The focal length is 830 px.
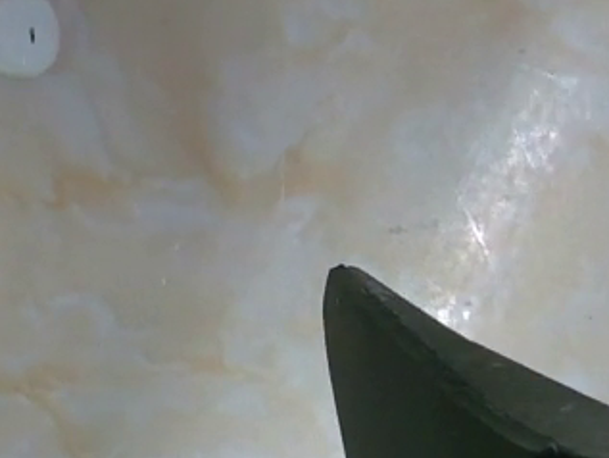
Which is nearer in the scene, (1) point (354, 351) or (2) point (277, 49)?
(1) point (354, 351)

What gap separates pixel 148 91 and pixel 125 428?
9.4cm

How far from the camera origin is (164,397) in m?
0.22

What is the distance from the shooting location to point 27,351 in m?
0.21

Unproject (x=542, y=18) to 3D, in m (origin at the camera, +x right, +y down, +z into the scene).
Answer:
(0.051, -0.047, 0.195)

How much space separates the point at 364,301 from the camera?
12.9 cm

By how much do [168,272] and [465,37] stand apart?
0.292 ft

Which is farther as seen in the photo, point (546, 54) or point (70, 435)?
point (70, 435)

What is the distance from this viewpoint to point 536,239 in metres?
0.21

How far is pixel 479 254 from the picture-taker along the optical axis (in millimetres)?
215

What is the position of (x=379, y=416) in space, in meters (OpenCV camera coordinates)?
(0.010, 0.026, 0.121)

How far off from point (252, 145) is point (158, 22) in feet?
0.12

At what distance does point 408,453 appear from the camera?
0.11 m

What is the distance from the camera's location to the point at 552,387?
0.10 meters

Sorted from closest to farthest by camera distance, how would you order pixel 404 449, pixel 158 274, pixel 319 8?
pixel 404 449, pixel 319 8, pixel 158 274

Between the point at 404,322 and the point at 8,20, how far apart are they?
0.369 feet

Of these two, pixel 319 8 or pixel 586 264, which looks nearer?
pixel 319 8

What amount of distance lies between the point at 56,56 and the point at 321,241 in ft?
0.26

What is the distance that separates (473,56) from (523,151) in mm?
26

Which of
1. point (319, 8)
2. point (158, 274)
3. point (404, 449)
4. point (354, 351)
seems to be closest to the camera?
point (404, 449)

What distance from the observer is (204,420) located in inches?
8.90

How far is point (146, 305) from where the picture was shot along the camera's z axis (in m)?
0.21

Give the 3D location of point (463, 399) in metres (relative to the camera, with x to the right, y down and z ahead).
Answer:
(0.016, 0.018, 0.093)
